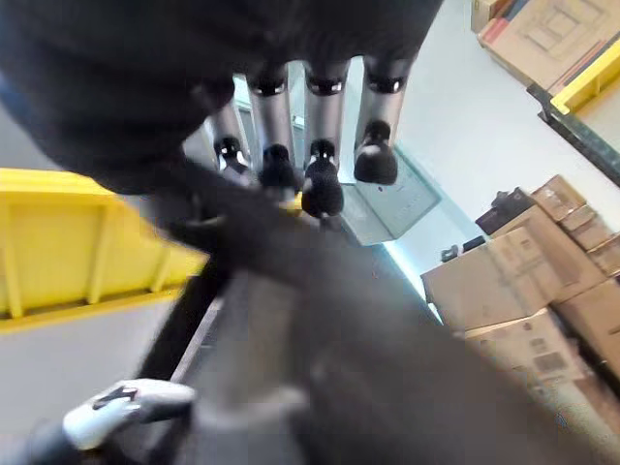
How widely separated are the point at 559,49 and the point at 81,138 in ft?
4.608

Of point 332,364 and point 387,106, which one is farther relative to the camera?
point 387,106

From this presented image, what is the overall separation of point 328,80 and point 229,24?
67 mm

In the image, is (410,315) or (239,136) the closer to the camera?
(410,315)

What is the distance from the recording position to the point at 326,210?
0.133m

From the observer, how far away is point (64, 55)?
0.047m

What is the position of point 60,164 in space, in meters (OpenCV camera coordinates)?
(-0.053, -0.019, 0.070)

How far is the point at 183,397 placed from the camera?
138 millimetres

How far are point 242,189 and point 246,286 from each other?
4.4 centimetres

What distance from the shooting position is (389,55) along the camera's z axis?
0.085 meters

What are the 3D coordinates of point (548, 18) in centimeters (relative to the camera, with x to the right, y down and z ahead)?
(82.3, -74.3, 98.7)

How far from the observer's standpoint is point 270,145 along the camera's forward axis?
5.51 inches

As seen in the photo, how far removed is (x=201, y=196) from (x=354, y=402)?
0.065 m

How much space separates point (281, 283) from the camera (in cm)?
7.9

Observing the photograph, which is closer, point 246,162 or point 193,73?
point 193,73

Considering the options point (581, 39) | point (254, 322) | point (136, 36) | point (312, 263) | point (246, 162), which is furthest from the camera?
point (581, 39)

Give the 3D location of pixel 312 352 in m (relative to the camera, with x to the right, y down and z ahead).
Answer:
(0.004, 0.023, 0.066)

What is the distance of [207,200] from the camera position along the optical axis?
0.086m

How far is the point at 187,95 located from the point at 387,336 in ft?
0.199

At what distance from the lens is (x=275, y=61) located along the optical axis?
6.7cm

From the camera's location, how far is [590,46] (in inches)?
35.86

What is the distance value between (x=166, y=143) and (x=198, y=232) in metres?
0.028

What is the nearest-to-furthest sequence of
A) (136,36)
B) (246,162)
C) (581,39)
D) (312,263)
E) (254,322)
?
(136,36) < (312,263) < (254,322) < (246,162) < (581,39)
